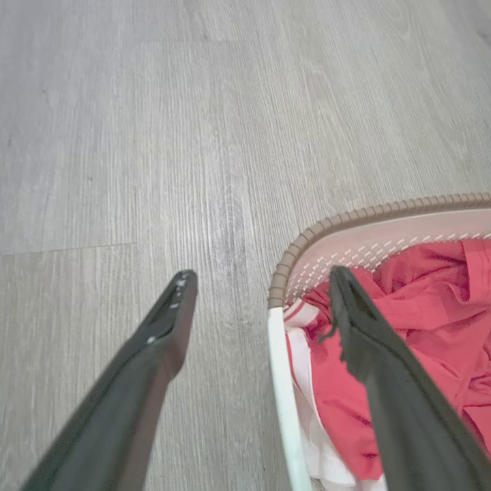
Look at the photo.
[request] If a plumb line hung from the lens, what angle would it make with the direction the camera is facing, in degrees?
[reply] 20°
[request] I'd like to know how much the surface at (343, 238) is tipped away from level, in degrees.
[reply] 73°
